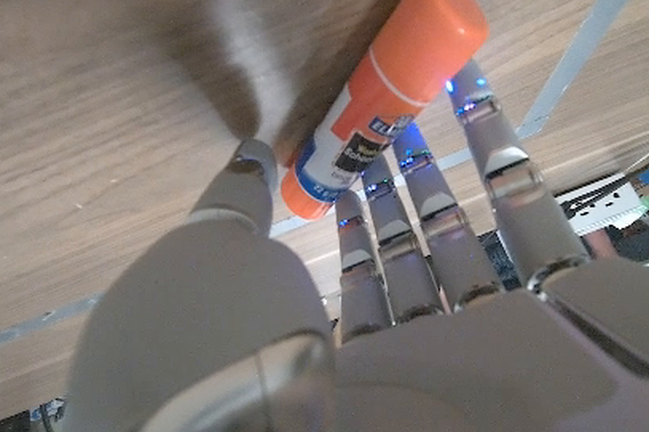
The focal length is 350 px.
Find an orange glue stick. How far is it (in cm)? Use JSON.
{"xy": [381, 90], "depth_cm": 11.5}
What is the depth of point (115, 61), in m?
0.100
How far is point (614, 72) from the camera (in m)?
0.201
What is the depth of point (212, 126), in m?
0.134
